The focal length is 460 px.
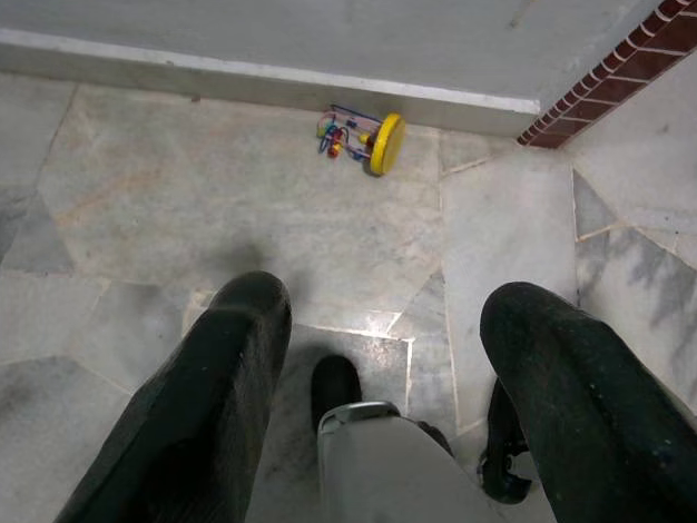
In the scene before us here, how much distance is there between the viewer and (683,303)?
710 mm

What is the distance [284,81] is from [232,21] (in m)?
0.117

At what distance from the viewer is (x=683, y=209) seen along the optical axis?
2.380 ft

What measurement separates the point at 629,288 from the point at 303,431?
0.548 metres

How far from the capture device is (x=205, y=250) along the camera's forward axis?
2.257 ft

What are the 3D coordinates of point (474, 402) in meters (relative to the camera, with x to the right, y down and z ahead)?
(0.187, 0.209, 0.673)

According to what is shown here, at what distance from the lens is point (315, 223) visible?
0.696 m

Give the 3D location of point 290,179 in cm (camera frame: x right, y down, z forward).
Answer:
(-8.9, -12.6, 70.2)

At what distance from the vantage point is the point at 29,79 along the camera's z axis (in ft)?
2.327

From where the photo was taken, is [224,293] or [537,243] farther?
[537,243]

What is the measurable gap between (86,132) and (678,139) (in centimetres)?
94.6

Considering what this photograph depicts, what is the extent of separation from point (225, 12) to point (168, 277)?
0.371 meters

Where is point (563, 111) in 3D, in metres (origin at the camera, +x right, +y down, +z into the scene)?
(0.288, -0.200, 0.601)

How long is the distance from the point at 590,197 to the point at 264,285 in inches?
29.60

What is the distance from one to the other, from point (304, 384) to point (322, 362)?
4.3cm

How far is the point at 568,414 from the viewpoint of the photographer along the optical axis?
0.227 feet

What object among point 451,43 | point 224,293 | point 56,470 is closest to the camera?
point 224,293

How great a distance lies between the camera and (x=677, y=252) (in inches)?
28.25

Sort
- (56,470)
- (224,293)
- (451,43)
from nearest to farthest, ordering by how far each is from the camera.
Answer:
(224,293) < (451,43) < (56,470)

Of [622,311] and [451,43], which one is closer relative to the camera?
[451,43]

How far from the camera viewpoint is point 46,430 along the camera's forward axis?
2.150ft

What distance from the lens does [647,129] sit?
0.734 metres
